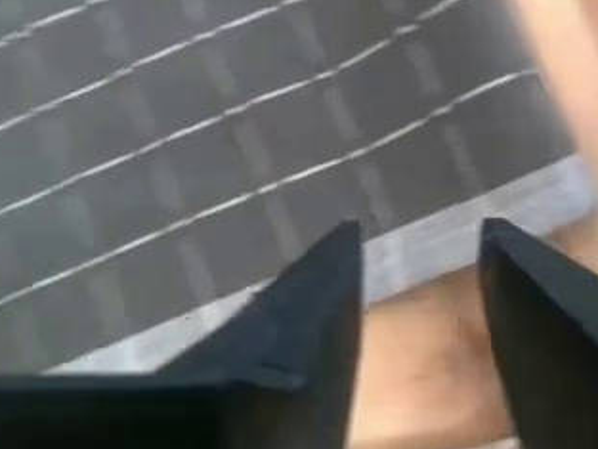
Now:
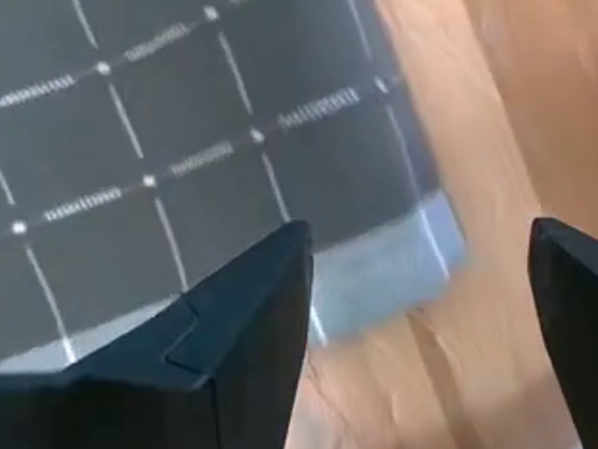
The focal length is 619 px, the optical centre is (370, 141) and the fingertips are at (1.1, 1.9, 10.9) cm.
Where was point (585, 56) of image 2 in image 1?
out of view
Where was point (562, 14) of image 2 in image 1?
out of view
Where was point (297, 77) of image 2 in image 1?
[471, 65]
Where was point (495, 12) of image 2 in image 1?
out of view
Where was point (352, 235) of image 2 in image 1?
[516, 176]
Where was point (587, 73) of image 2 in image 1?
out of view
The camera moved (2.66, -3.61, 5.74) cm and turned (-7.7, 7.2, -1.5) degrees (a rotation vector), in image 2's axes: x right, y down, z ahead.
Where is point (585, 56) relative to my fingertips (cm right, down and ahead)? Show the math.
Match in image 1: out of view, so can't triangulate
Depth ≈ 16.5 cm
Right of the camera = (x - centre x) · depth / focal length = (585 - 370) · 16.5 / 619 = 5.7 cm
Down from the camera = (y - centre y) · depth / focal length = (56 - 141) · 16.5 / 619 = -2.3 cm
From the fingertips = (right, down, depth) - fingertips = (5.7, -2.3, 16.5) - (1.1, 1.9, 10.9) = (4.6, -4.2, 5.6) cm
If I closed now, would that point be between the fingertips? no
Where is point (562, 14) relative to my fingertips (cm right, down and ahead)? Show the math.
Match in image 1: out of view, so can't triangulate
Depth ≈ 16.4 cm
Right of the camera = (x - centre x) · depth / focal length = (562 - 370) · 16.4 / 619 = 5.1 cm
Down from the camera = (y - centre y) · depth / focal length = (14 - 141) · 16.4 / 619 = -3.4 cm
From the fingertips = (right, down, depth) - fingertips = (5.1, -3.4, 16.4) - (1.1, 1.9, 10.9) = (4.0, -5.3, 5.5) cm
If I closed now, would that point be between the fingertips? no
